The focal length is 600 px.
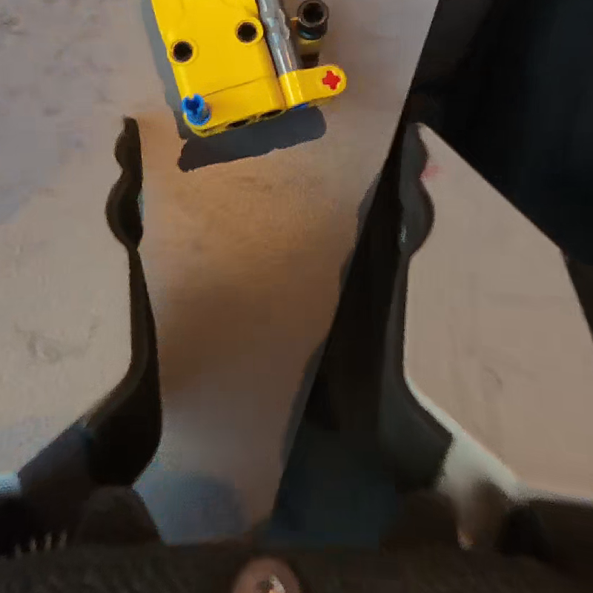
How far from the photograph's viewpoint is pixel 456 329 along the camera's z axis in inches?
3.26

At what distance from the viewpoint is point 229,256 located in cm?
15.1

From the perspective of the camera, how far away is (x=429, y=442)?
7.4 cm

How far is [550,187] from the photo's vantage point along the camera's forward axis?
194mm

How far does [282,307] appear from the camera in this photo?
0.501 feet

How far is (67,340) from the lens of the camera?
0.260 ft
